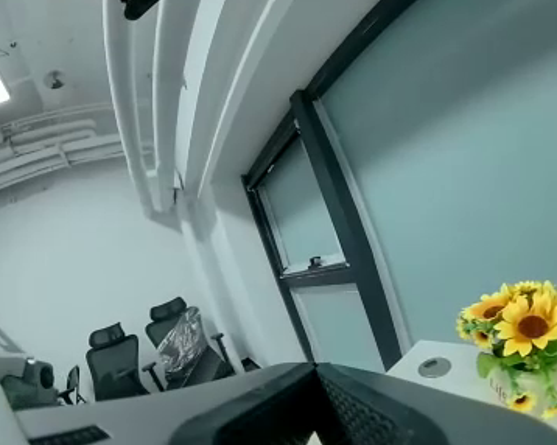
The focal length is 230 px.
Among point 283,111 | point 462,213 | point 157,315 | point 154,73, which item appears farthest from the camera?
point 157,315

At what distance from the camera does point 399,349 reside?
0.91 meters

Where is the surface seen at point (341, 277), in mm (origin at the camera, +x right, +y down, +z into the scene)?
(316, 280, 1134)

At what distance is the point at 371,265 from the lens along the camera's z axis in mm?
962

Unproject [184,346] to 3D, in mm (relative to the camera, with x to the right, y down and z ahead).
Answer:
(-872, 1071, 1897)

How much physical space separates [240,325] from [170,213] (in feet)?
4.85

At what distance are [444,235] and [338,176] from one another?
20.00 inches

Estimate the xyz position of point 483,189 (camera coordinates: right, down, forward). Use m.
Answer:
(0.586, -0.115, 0.529)

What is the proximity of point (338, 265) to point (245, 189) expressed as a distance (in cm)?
104.7

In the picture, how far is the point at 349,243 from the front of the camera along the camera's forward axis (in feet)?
3.22

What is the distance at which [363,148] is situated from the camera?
2.998 feet

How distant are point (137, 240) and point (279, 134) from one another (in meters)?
2.04

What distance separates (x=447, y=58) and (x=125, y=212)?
9.700ft

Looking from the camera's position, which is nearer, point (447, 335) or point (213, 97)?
point (447, 335)

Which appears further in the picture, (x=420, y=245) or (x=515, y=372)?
(x=420, y=245)

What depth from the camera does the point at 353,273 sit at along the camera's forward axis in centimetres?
99.3

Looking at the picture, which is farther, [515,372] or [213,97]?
[213,97]

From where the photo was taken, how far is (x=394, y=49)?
0.67m

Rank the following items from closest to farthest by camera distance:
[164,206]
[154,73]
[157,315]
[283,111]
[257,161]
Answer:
[154,73] → [283,111] → [257,161] → [157,315] → [164,206]

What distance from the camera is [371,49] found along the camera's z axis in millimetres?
749

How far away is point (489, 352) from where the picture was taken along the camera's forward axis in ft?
0.65

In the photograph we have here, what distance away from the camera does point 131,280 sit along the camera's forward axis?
7.604 ft

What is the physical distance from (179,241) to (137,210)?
23.31 inches
